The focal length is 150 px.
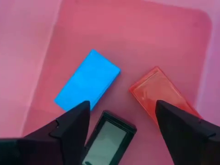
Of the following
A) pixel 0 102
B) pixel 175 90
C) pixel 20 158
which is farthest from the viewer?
pixel 0 102

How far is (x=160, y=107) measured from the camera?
9.8 centimetres

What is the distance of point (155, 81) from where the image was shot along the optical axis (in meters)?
0.136

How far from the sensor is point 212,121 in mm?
144

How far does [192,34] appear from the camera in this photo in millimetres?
152

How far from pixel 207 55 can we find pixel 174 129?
10.7cm

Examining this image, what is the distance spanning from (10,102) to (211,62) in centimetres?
21.9

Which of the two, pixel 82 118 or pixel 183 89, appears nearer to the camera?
pixel 82 118

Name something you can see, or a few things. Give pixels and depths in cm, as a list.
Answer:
- blue block (87,80): 13.8 cm
- red block (162,93): 13.4 cm

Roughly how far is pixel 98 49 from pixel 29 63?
0.081m

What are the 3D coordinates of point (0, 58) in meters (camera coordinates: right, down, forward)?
(-0.127, -0.028, 0.173)

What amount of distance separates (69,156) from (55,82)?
108mm

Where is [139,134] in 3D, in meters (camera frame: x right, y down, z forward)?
(0.030, 0.052, 0.149)

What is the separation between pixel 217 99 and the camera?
0.477ft

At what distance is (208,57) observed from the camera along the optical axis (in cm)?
14.9

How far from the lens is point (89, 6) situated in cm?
16.8

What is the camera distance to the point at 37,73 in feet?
0.547

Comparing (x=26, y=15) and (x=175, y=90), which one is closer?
(x=175, y=90)
